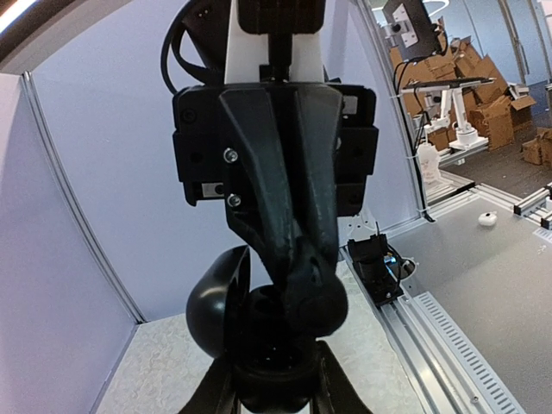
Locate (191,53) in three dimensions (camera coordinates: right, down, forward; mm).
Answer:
(-207, -375, 652)

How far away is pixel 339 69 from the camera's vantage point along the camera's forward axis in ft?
2.422

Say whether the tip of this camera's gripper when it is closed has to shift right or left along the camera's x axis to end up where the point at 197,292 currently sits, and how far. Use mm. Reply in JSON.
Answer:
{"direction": "left", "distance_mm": 20}

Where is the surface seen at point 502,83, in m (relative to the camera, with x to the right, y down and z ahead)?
(3.274, -1.709, 3.081)

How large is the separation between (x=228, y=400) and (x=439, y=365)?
0.474 metres

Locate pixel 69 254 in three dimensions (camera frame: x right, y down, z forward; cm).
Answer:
(-61.2, 15.4, 72.7)

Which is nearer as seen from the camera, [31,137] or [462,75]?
[31,137]

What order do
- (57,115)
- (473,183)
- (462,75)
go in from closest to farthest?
(57,115) < (473,183) < (462,75)

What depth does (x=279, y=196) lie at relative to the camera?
0.081m

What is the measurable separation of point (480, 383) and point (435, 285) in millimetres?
270

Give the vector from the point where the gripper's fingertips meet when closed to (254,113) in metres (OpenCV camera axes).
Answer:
(-0.007, -0.085, 0.010)

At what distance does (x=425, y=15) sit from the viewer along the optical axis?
0.531 m

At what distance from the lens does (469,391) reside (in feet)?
1.015

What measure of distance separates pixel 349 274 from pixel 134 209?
647 millimetres

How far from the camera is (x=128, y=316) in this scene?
889 mm

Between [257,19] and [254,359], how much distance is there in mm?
118

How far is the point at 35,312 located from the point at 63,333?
9.9 centimetres

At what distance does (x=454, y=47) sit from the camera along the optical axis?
314.6cm

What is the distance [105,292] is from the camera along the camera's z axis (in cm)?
82.5

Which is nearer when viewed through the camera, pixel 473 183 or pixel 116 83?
pixel 116 83

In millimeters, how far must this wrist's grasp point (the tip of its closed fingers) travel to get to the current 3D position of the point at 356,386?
439

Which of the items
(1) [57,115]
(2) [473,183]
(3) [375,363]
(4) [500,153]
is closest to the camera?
(3) [375,363]

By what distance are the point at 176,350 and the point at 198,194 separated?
690 millimetres

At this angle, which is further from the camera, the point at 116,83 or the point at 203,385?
the point at 116,83

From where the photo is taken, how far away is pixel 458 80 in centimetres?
64.2

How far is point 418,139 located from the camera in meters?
0.768

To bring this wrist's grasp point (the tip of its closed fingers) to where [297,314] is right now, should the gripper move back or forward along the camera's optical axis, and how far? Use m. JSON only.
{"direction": "back", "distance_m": 0.026}
